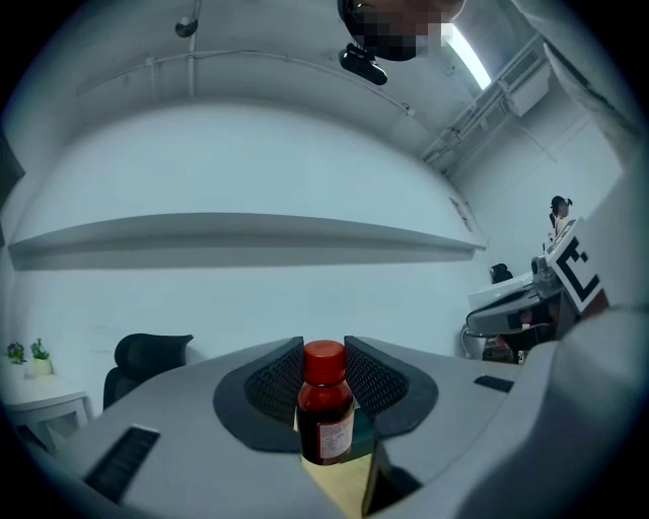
From the viewpoint of this photo, the point at column 320, row 360 is 0.094 m away.
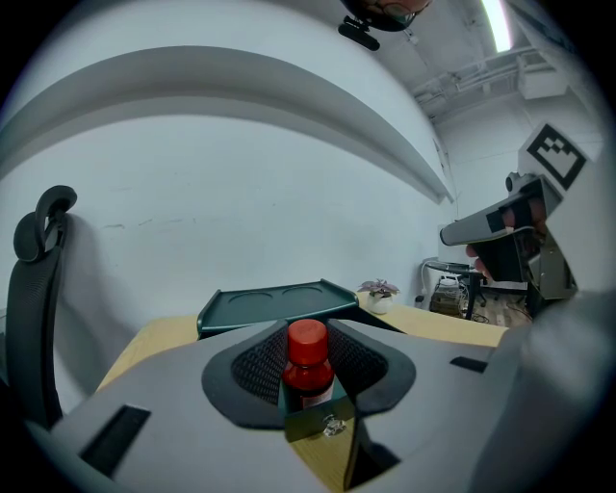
From the viewpoint of this photo, the bottle @ column 309, row 375 is 0.090 m away.
